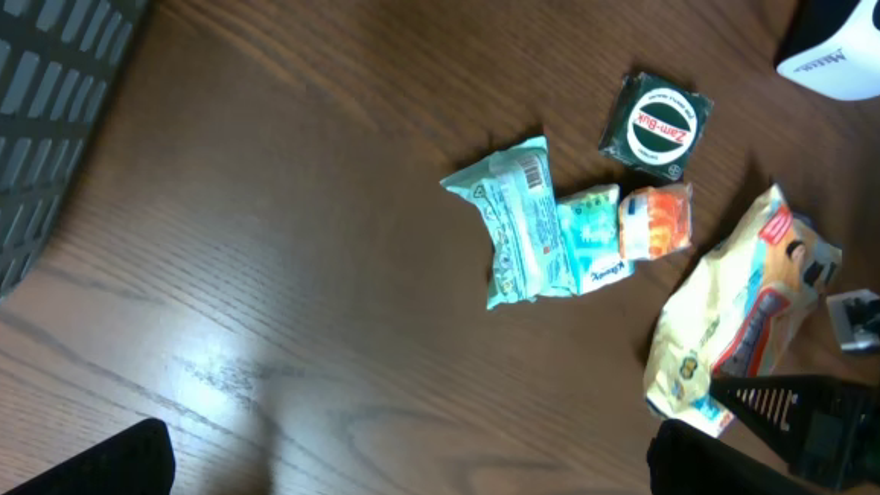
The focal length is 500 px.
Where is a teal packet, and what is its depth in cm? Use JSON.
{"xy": [506, 183], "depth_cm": 34.8}
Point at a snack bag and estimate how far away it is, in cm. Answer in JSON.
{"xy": [757, 284], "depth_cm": 39.5}
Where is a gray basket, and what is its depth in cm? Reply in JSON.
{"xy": [19, 58], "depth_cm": 20.0}
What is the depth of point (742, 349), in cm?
40.8
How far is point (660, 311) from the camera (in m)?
0.428
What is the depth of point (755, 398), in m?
0.374
